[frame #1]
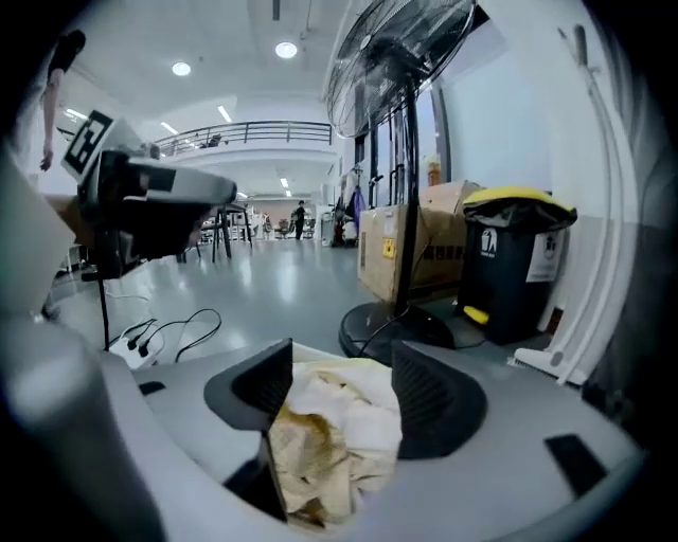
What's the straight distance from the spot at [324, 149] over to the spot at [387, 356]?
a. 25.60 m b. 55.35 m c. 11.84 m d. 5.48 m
d
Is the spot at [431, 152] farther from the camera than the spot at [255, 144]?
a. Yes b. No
b
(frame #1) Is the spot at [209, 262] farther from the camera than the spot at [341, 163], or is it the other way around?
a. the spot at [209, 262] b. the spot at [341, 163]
b
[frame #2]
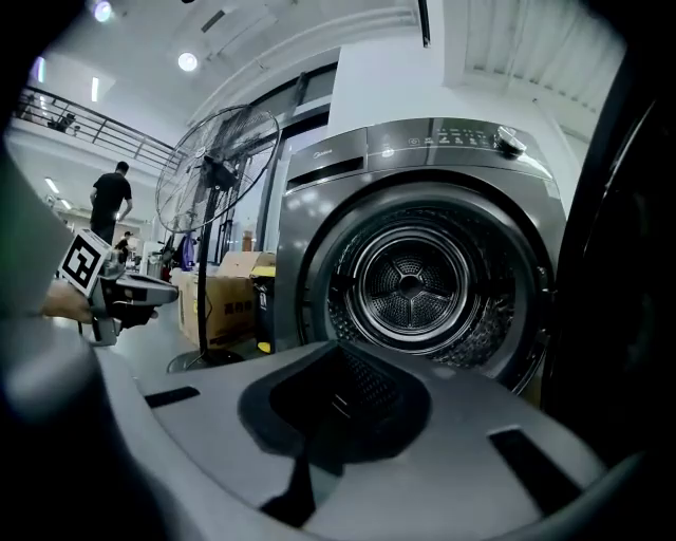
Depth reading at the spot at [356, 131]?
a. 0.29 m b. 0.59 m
a
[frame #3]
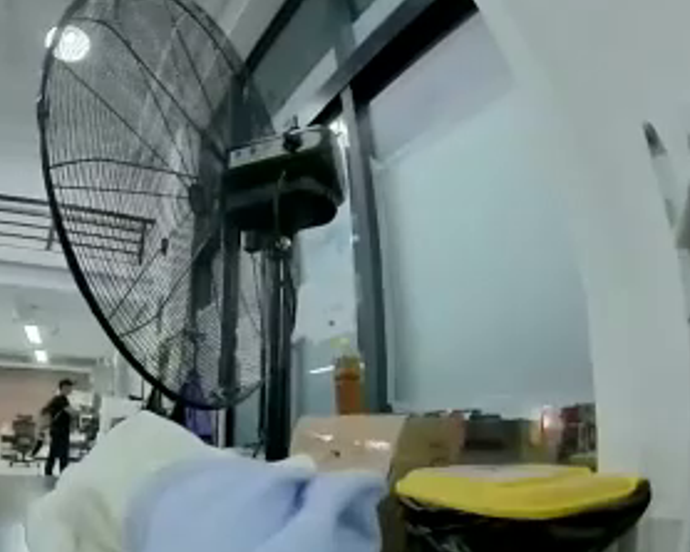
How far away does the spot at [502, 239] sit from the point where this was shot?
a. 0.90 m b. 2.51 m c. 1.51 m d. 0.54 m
c
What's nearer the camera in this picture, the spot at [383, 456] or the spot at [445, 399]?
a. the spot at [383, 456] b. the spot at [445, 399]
a
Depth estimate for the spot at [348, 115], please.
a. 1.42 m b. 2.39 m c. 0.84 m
b
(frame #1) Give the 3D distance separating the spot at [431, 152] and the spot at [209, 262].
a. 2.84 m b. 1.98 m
a
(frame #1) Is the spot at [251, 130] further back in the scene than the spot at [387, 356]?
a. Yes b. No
a
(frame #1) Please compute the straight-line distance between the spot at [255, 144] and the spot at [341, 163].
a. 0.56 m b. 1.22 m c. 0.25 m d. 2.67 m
d
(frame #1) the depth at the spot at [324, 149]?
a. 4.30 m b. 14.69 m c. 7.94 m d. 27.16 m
a
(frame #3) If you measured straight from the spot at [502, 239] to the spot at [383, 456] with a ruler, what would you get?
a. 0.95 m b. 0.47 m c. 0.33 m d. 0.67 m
a
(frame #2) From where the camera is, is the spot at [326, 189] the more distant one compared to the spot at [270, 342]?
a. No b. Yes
a
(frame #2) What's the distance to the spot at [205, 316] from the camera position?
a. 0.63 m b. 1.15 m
a
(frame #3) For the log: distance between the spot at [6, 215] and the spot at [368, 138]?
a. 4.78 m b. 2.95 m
a
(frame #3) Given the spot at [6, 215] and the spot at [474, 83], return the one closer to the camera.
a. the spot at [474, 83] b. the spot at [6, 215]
a
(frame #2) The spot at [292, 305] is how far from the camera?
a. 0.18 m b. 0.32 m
b
